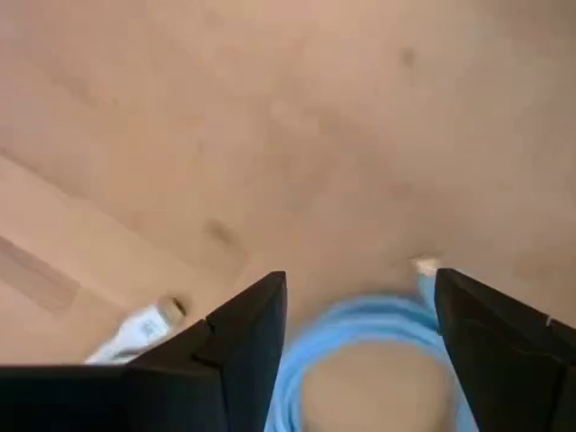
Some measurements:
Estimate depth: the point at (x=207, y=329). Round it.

I'd estimate 7 centimetres.

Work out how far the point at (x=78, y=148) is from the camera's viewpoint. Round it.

About 22 centimetres from the camera.

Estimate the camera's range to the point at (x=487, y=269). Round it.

I'd say 20 centimetres.

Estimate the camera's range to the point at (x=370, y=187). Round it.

It's about 20 centimetres away.

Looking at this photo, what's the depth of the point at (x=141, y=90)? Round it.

21 centimetres from the camera.

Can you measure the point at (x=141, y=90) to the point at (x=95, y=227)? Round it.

Estimated: 8 centimetres.

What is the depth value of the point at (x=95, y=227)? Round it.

Around 23 centimetres.

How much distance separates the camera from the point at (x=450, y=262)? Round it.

The depth is 20 centimetres.

